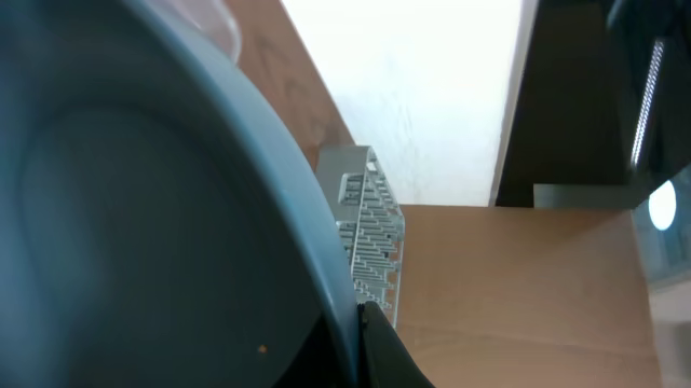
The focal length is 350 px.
How much larger is the depth of the spot at (x=572, y=357) than that of the spot at (x=259, y=68)?

48.0 centimeters.

Along the viewing direction, how far away is the spot at (x=561, y=299)?

104.3 centimeters.

The spot at (x=620, y=226) and the spot at (x=319, y=28): which one is nearer to the camera?

The spot at (x=319, y=28).

What's the distance to the spot at (x=447, y=179) from the camera position?

106.5 centimeters.

Depth to the spot at (x=536, y=66), please.

63.5 centimeters.

